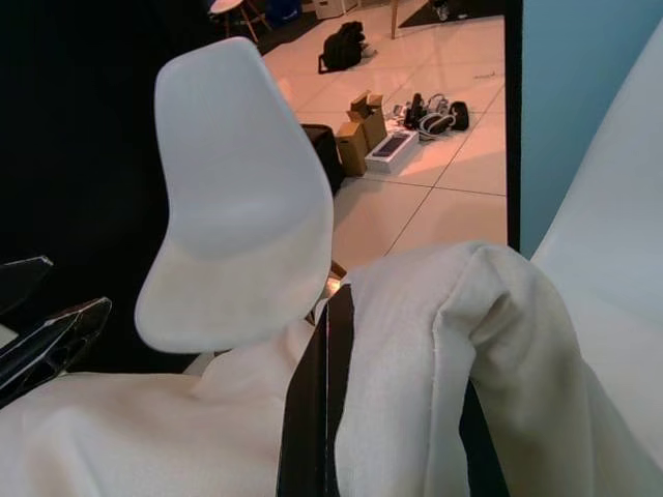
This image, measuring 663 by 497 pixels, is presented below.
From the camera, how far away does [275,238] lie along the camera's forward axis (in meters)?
0.90

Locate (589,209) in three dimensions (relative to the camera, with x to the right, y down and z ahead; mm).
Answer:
(330, -43, 534)

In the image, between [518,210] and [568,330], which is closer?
[568,330]

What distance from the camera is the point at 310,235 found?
845 millimetres

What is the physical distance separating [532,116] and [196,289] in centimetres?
68.3

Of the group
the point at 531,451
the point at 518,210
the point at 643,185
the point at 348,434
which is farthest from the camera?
the point at 518,210

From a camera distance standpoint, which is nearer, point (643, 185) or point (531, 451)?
point (531, 451)

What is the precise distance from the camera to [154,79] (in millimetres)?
976

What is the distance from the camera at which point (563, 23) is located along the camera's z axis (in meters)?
0.49

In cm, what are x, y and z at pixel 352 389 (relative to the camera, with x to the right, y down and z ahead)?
(0.3, 2.3, 6.6)

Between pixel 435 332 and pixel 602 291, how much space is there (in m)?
0.59

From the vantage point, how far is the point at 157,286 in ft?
2.94

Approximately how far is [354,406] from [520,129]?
25.41 inches

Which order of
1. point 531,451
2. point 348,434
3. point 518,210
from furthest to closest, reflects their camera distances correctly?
point 518,210
point 531,451
point 348,434

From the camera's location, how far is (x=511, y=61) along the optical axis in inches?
22.04

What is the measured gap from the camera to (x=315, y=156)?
883 mm

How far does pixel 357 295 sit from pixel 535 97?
1.938 ft

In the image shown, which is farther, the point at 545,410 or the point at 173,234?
the point at 173,234

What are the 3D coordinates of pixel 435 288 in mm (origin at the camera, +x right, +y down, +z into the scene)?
(17, 7, 69)

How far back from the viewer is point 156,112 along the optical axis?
3.049 ft

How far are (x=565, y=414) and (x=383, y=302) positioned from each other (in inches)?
1.76

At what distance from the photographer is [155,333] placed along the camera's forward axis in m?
0.82

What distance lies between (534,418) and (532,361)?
1.3 cm
